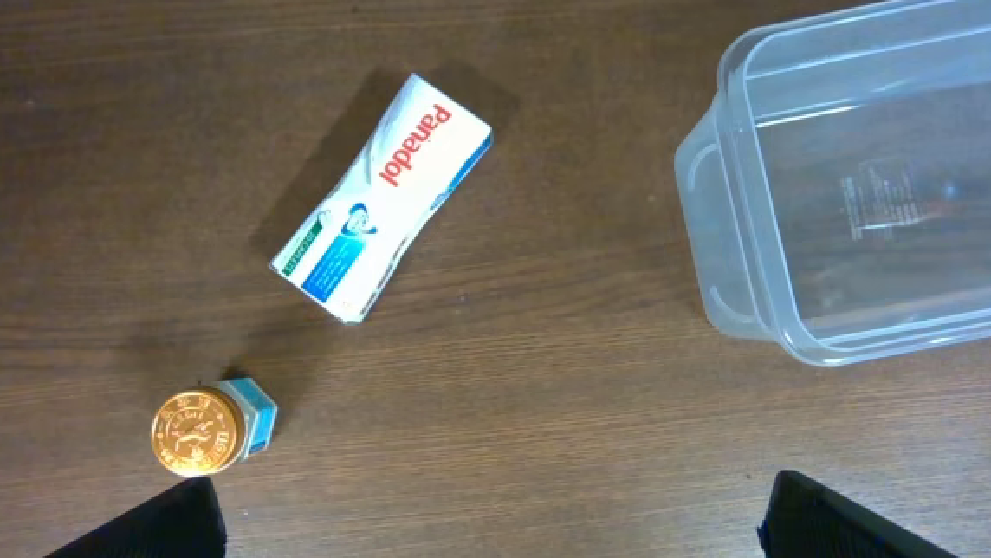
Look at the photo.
How much farther forward along the gripper's pointing direction is the container at <865, 155> than the fingertips? Use metres. Number only.
=> 0.25
What left/right and up/down correction puts the container at <865, 155> dead ahead of the jaws? Use metres.
=> right by 0.21 / up by 0.01
